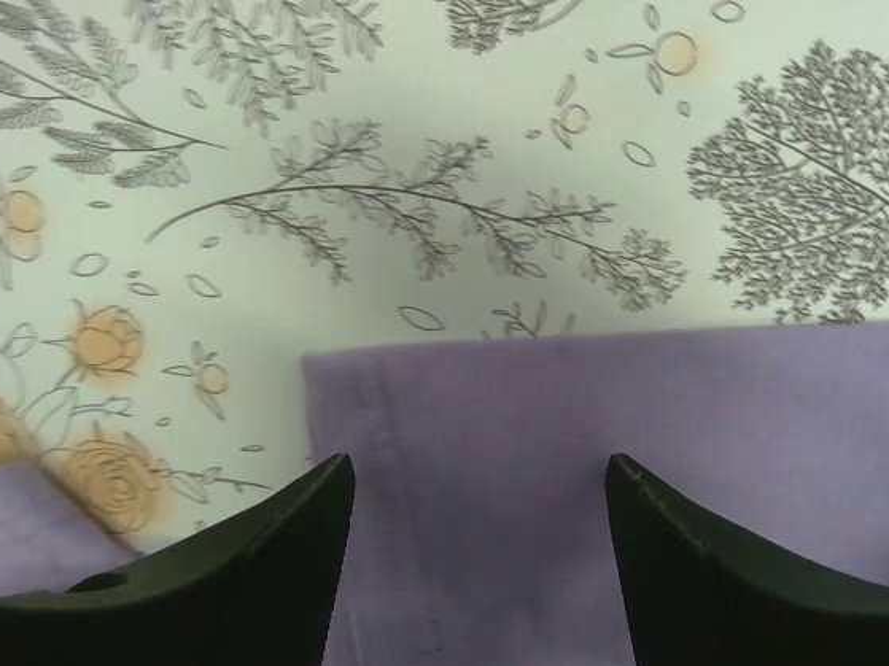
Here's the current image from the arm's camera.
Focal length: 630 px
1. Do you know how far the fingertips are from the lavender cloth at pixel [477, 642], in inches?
Approx. 2.0 in
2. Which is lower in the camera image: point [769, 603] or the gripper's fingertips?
Point [769, 603]
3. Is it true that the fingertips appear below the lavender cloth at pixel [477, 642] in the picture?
No
